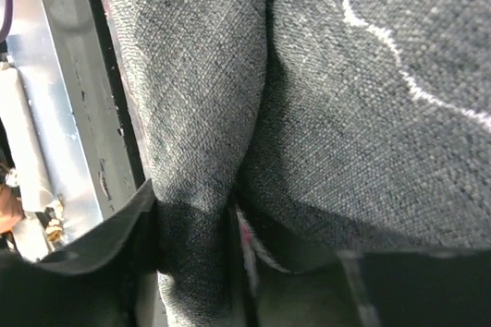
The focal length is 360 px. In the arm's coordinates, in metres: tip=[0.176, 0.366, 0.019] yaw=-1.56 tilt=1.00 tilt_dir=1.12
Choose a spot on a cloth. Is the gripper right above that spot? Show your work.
Cloth: pixel (311, 72)
Spot straight below the gripper: (205, 182)
Gap right in the picture ≈ 0.043 m
Gap up in the picture ≈ 0.059 m
Picture right, in the arm's axes = (cos(yaw), sin(yaw)) = (cos(-1.56), sin(-1.56)) = (0.011, -1.000)
Picture up, in the arm's axes = (-sin(yaw), cos(yaw)) = (1.000, 0.011)
Move = gap right · picture right + gap up · picture up = 0.043 · (0.011, -1.000) + 0.059 · (1.000, 0.011) = (0.059, -0.042) m
Goal = tip + move = (0.176, 0.366) + (0.059, -0.042) = (0.235, 0.324) m
Distance to move = √(0.059² + (-0.042)²) = 0.072 m
Lined up (within 0.02 m)? 0.072 ≥ 0.02, so no
